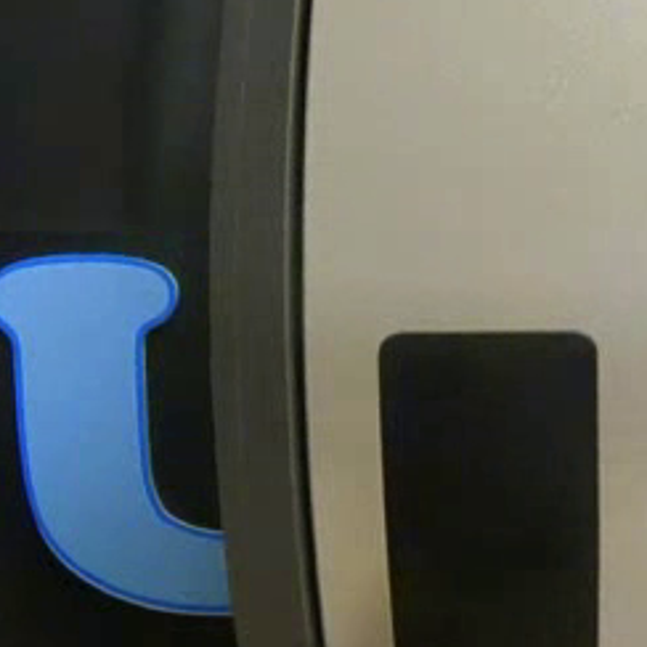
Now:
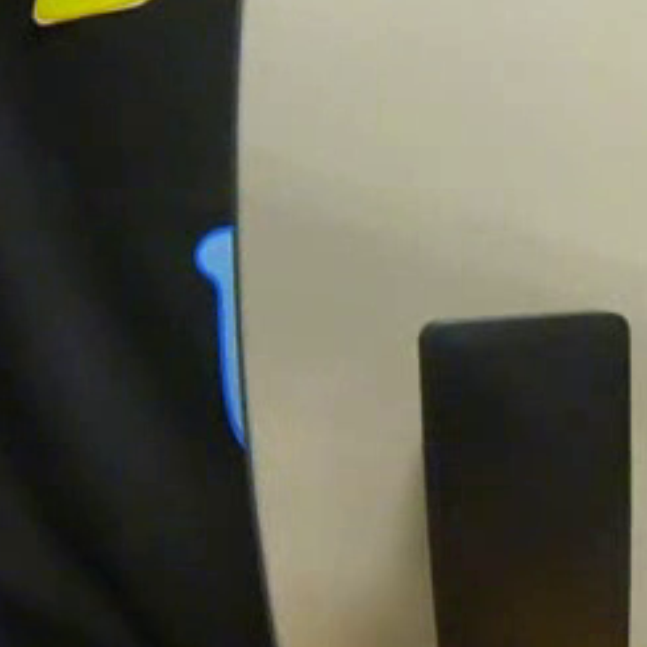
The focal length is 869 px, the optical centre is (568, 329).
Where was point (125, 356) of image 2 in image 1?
out of view
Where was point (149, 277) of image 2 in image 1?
out of view
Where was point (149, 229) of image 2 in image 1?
out of view
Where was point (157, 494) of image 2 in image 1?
out of view
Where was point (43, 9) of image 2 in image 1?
out of view
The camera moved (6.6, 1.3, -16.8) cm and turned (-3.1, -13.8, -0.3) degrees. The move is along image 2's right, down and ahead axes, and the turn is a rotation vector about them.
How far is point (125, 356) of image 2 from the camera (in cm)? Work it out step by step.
Same point in image 1: out of view, so can't triangulate
Estimated depth ≈ 80.2 cm
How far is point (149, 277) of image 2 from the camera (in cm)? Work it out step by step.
Same point in image 1: out of view, so can't triangulate
Estimated depth ≈ 79.1 cm
